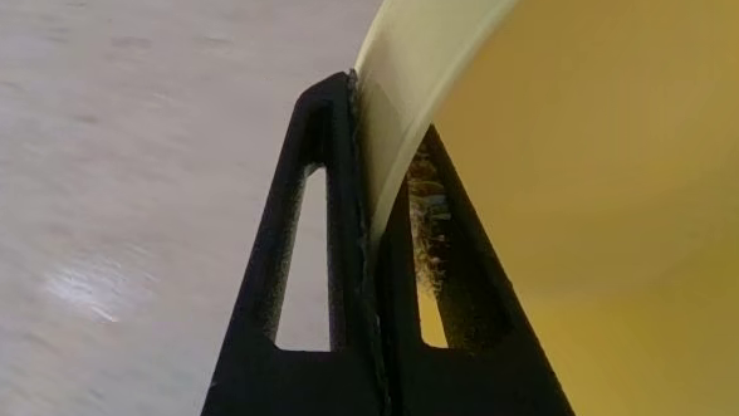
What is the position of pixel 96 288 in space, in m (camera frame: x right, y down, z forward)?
(-0.072, 0.021, 0.211)

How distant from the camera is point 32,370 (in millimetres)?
214

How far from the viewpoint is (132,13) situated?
7.39 inches

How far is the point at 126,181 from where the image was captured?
0.668 ft

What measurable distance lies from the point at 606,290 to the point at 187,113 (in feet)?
0.36

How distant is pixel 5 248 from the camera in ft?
0.65

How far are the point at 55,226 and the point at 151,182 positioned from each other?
0.03 meters

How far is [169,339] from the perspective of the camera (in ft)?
0.74

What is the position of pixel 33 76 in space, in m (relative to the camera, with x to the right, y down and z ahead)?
(-0.080, -0.031, 0.186)

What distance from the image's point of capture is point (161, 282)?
217mm

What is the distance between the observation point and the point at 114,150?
0.20 m

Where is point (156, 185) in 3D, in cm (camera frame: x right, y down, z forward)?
(-5.5, -0.6, 20.7)

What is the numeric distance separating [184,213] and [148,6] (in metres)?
0.06

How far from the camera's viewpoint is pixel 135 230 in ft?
0.69

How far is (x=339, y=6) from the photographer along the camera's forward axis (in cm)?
20.3

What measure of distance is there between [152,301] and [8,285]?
3.8 cm
